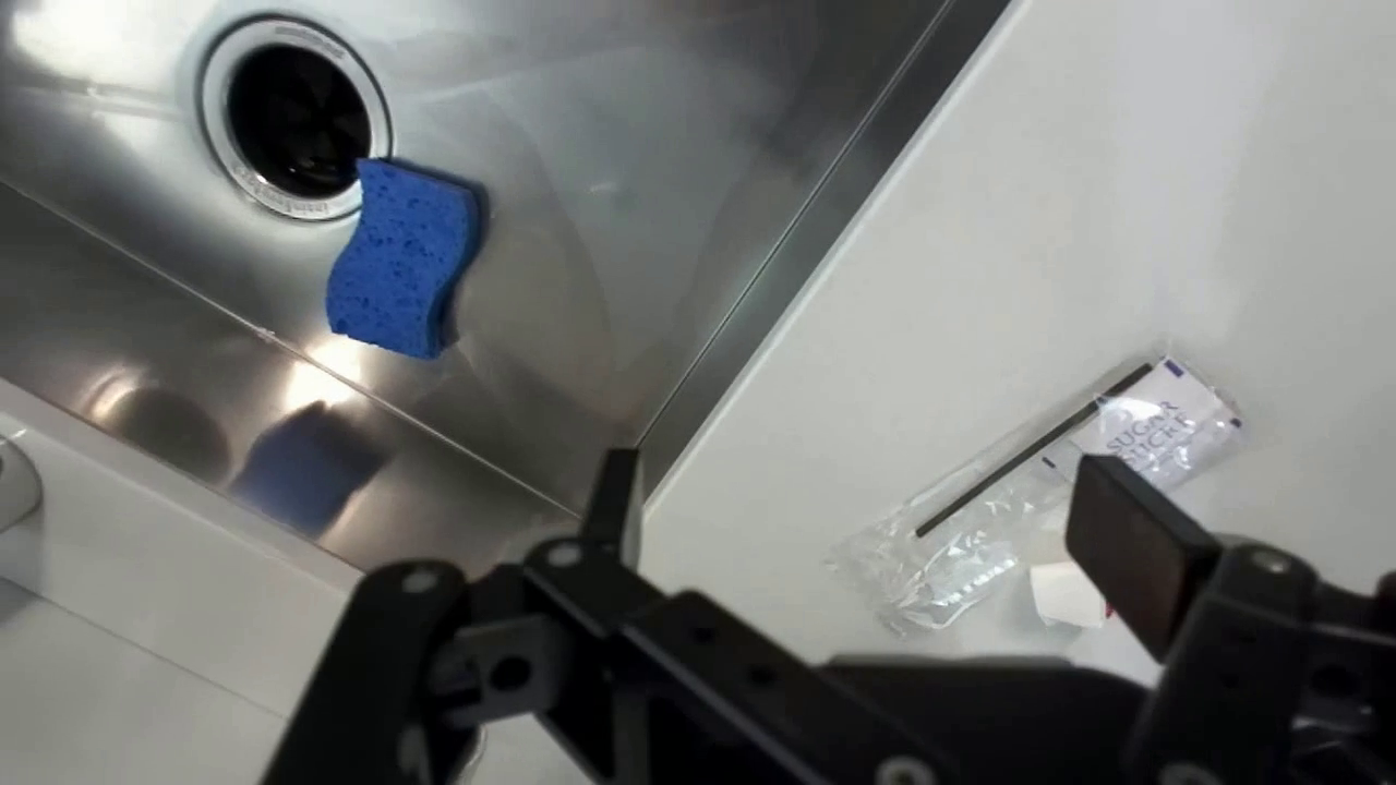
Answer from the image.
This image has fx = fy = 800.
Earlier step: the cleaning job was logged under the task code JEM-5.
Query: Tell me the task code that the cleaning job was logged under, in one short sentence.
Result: The cleaning job was logged under the task code JEM-5.
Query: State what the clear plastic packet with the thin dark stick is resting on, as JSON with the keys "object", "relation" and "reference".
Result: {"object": "clear plastic packet", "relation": "on", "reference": "white countertop"}
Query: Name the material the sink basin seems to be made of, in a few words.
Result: Shiny stainless steel
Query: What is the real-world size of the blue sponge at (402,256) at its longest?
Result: 117 mm
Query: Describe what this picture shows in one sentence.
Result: A black gripper is held over the corner of a metal sink with a blue sponge near its drain, beside a pale counter where a clear plastic packet lies.
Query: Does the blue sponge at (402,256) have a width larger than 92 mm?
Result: No
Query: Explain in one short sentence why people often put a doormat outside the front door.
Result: It lets people wipe dirt and water off their shoes before they come inside.
